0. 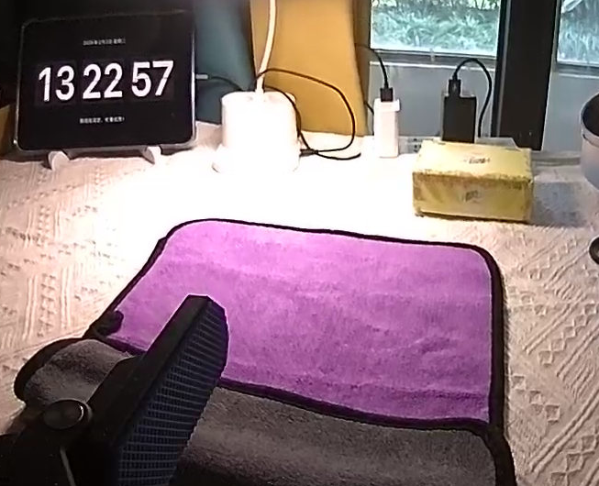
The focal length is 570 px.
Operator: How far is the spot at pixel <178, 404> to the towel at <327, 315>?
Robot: Approx. 32.7cm.
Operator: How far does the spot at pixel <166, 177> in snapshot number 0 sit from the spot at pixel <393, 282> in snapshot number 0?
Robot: Approx. 32.6cm.
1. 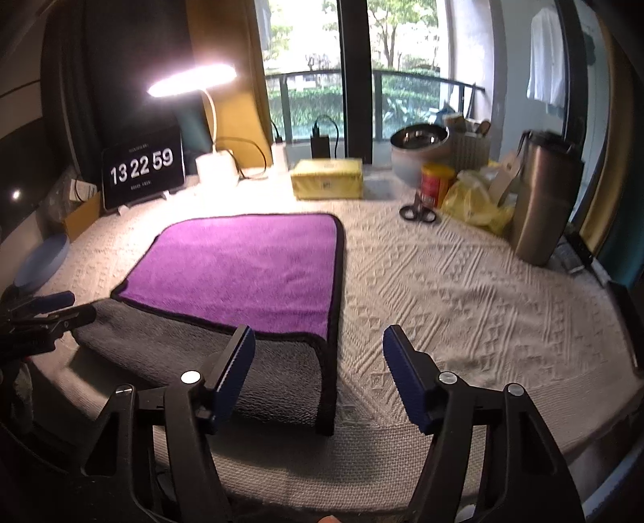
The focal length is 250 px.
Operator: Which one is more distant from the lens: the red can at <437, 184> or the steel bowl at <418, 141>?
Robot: The steel bowl.
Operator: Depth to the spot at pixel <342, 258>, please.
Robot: Approx. 28.2cm.
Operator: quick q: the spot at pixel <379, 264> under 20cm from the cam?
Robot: Nope.
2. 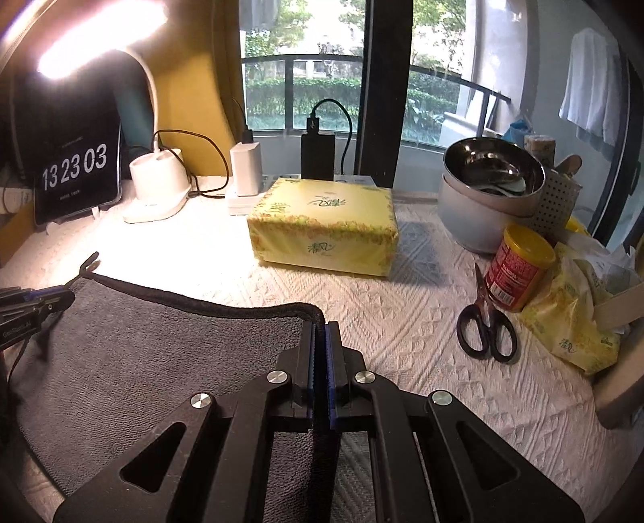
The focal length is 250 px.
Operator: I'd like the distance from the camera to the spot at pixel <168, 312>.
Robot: Approx. 16.5cm.
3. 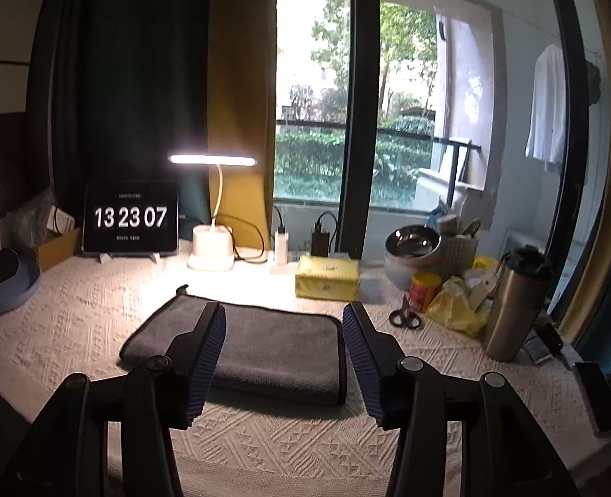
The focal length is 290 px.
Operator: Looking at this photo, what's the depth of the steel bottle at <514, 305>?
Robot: Approx. 33.5cm.
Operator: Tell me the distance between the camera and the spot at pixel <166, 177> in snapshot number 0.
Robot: Approx. 65.7cm.
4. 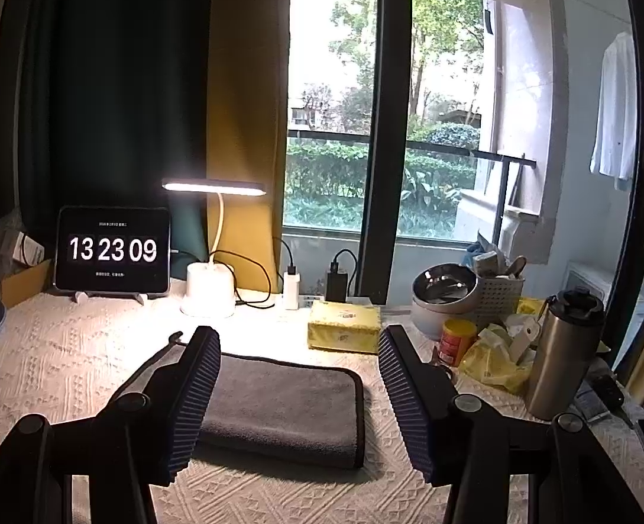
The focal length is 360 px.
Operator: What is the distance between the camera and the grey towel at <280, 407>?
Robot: Approx. 42.6cm.
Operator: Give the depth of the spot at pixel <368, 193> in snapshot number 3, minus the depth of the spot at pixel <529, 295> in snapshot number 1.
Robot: 56.1cm.
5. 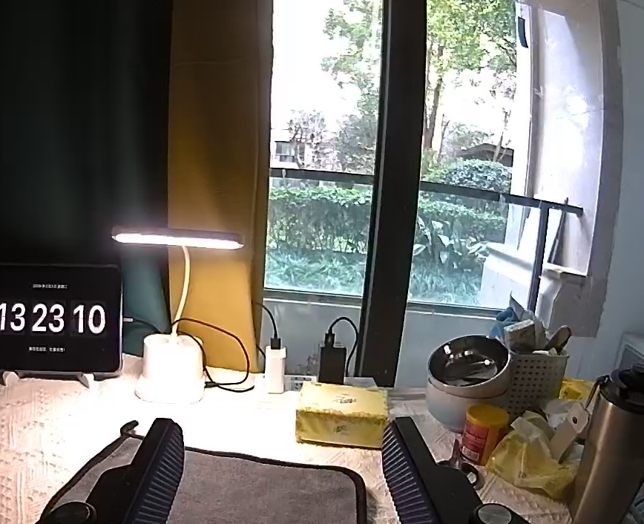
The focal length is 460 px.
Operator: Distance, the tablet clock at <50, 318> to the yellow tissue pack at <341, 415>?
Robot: Approx. 48.0cm.
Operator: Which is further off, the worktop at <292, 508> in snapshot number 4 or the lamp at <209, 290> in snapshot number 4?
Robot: The lamp.
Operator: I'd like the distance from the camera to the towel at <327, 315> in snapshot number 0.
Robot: Approx. 42.7cm.
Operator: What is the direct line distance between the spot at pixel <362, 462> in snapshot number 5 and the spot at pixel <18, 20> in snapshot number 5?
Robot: Approx. 87.6cm.
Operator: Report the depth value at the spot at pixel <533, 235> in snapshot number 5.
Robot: Approx. 237.8cm.
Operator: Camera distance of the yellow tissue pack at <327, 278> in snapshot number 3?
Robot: Approx. 53.0cm.
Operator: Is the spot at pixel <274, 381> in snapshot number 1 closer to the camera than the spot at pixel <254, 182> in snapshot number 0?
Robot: Yep.
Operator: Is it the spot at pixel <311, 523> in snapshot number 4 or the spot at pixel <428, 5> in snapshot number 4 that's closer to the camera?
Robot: The spot at pixel <311, 523> in snapshot number 4.
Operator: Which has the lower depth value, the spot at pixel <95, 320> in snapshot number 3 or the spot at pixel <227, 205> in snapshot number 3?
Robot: The spot at pixel <95, 320> in snapshot number 3.
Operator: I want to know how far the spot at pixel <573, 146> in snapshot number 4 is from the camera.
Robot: Approx. 188.2cm.
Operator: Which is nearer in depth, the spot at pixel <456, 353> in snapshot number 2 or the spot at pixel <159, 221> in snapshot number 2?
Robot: The spot at pixel <456, 353> in snapshot number 2.
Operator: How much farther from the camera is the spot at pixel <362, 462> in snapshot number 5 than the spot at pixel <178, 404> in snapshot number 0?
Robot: 41.7cm.
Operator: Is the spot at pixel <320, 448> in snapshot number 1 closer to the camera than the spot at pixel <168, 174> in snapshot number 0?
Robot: Yep.
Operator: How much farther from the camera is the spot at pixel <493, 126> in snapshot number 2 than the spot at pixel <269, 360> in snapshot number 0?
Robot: 108.2cm.
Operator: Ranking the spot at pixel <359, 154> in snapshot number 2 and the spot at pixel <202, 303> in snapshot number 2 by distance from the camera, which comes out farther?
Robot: The spot at pixel <359, 154> in snapshot number 2.
